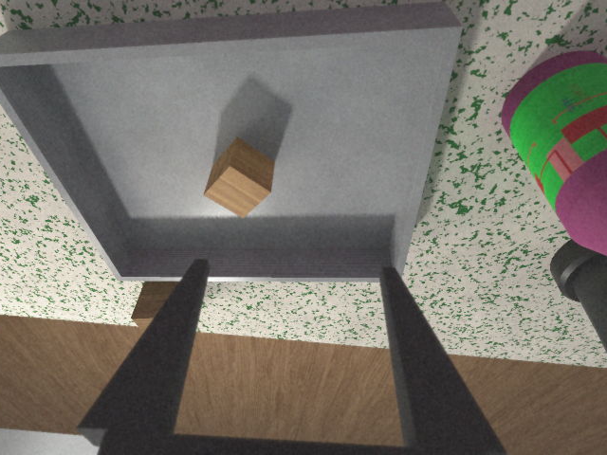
Estimate the distance between the camera and the cube at (240, 178). Answer in centimetres.
22.6 cm
Estimate the distance between the camera and the bottle at (606, 162). Answer in centimetres.
15.6 cm
Estimate the distance between the camera and the tray at (193, 109). Answer in centimetres.
22.7 cm
Estimate the distance between the camera and point (10, 91). Answer in centimetres.
19.3 cm
